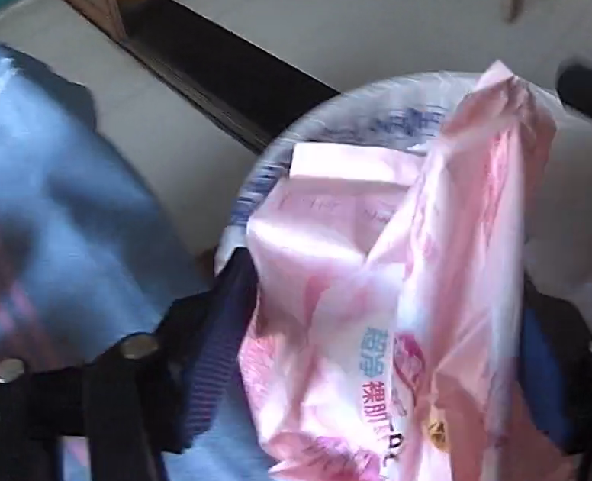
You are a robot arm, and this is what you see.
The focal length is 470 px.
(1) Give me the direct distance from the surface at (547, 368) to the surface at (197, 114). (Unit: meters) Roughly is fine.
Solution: Approx. 1.01 metres.
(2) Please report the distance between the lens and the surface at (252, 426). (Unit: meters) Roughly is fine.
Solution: Approx. 0.18 metres.
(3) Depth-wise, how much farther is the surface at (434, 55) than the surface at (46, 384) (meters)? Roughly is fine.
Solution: Approx. 0.98 metres.
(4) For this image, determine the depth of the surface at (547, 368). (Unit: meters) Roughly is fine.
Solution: Approx. 0.08 metres.
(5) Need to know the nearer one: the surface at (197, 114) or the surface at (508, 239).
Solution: The surface at (508, 239).
